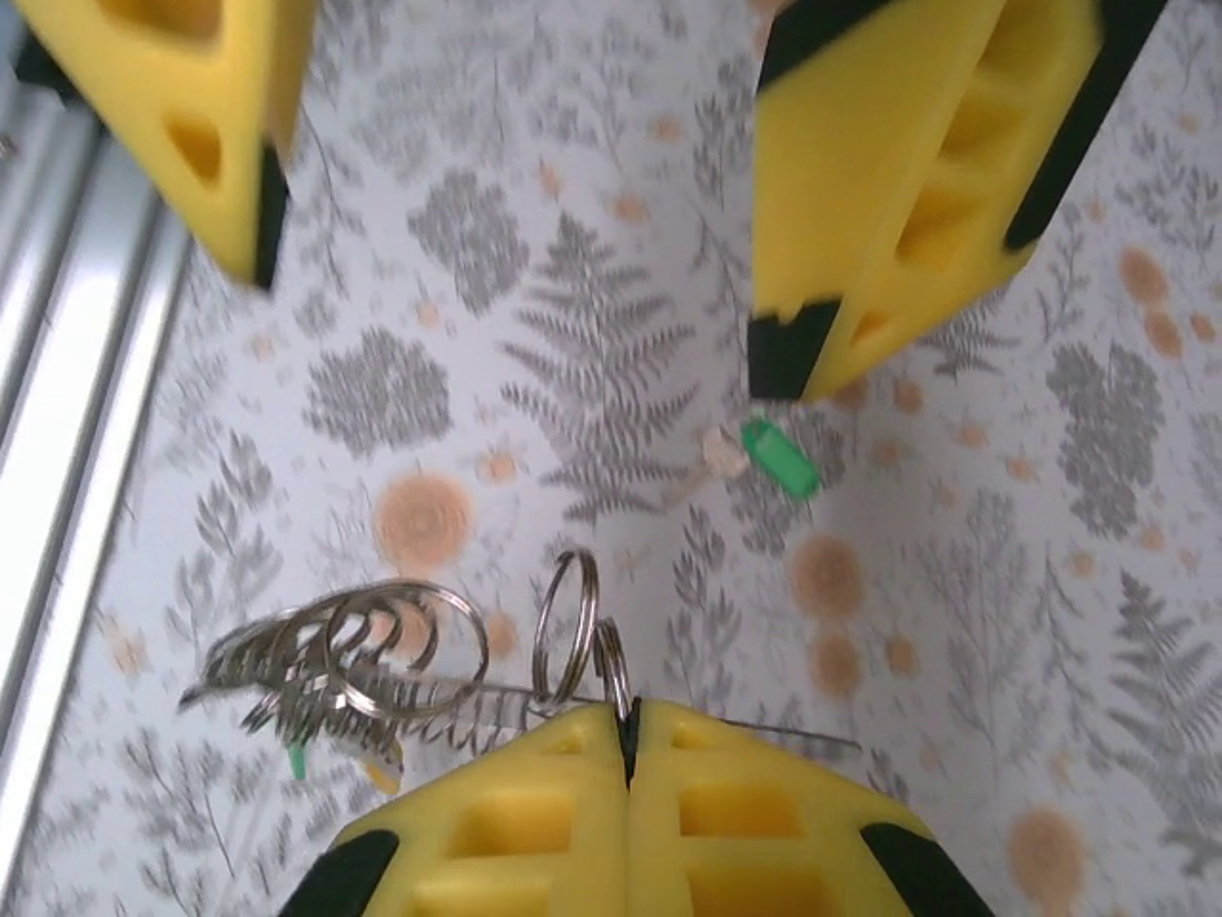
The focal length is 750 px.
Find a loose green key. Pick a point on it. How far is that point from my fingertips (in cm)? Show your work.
Where the fingertips would meet: pixel (626, 742), depth ≈ 9.3 cm
Loose green key: pixel (778, 459), depth ≈ 37.0 cm
Forward = object depth - fingertip depth = 37.0 - 9.3 = 27.7 cm
Right of the fingertips ≈ 7.9 cm
Down from the fingertips ≈ -3.5 cm
Total distance = √(forward² + right² + down²) = √(27.7² + 7.9² + (-3.5)²) = 29.0 cm
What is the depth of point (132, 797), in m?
0.266
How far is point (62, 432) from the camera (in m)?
0.290
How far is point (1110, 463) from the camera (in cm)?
43.9
